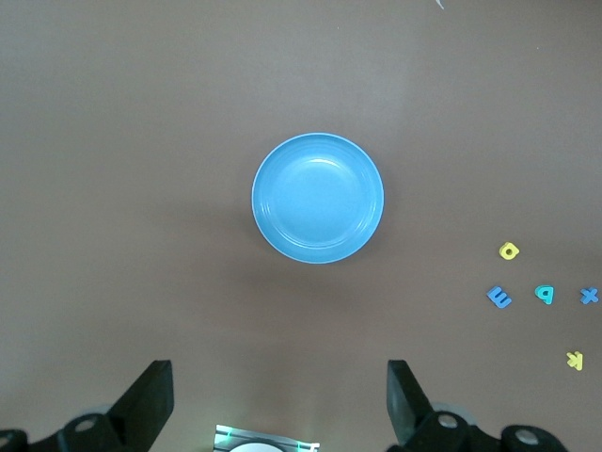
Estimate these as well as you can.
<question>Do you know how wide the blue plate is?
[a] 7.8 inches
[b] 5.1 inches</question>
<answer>[a] 7.8 inches</answer>
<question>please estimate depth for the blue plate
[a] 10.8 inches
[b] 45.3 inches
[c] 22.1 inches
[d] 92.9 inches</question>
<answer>[c] 22.1 inches</answer>
